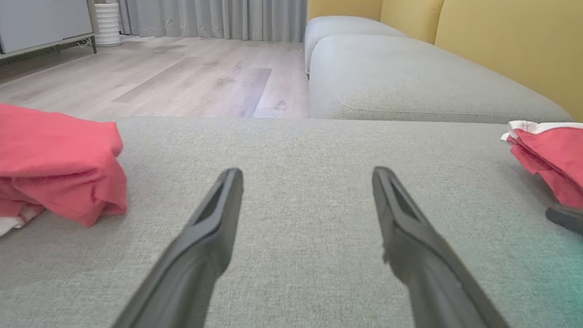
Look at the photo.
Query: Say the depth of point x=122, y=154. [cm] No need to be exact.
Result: around 37 cm
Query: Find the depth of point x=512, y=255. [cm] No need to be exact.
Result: around 24 cm
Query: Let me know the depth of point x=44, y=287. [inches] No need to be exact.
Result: around 9 in
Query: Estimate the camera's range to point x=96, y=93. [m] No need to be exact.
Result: around 1.77 m
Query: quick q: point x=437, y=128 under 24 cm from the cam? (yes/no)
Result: no
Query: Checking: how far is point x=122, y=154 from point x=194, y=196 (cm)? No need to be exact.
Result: around 13 cm
